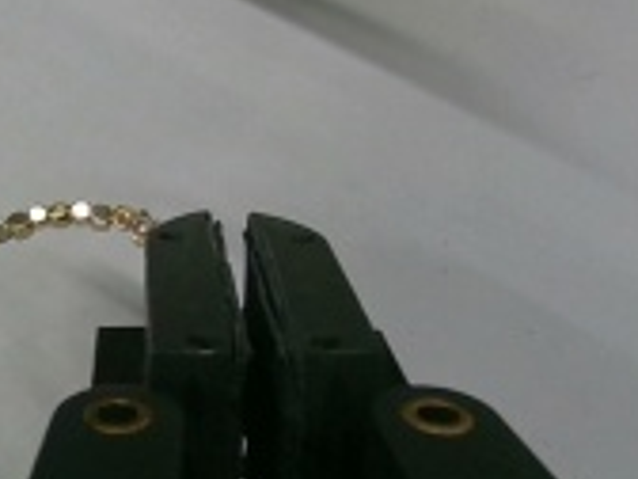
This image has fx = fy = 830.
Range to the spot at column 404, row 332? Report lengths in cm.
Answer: About 13.5 cm
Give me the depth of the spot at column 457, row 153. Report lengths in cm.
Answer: About 15.0 cm
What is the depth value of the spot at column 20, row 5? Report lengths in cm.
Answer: About 15.2 cm
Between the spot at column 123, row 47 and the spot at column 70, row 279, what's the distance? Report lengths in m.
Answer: About 0.048 m
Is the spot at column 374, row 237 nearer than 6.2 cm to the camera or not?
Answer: No
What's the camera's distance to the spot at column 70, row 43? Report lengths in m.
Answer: About 0.150 m
